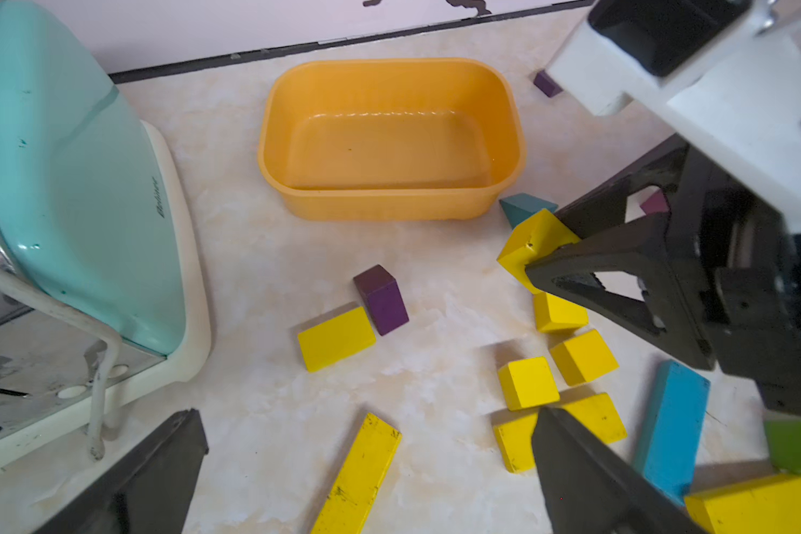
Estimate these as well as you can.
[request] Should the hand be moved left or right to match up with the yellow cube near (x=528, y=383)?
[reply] right
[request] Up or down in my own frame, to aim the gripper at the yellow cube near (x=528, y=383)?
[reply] down
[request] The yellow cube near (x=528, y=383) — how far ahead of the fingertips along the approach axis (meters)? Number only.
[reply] 0.128
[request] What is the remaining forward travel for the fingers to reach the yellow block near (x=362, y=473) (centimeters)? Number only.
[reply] 9.3
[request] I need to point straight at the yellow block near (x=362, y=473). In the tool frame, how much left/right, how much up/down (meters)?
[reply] 0.002 to the left; 0.175 down
